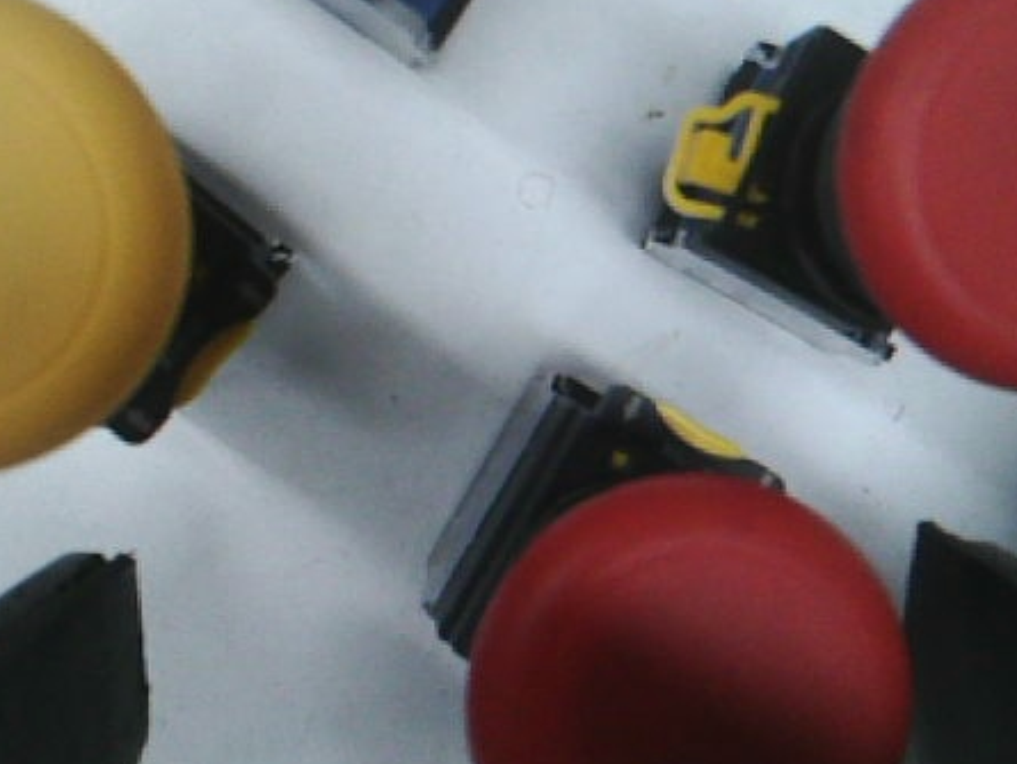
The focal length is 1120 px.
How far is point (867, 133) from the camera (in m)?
0.09
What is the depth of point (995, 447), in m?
0.17
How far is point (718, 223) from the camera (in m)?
0.13
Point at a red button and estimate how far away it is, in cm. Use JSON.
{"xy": [691, 678], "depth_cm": 9.2}
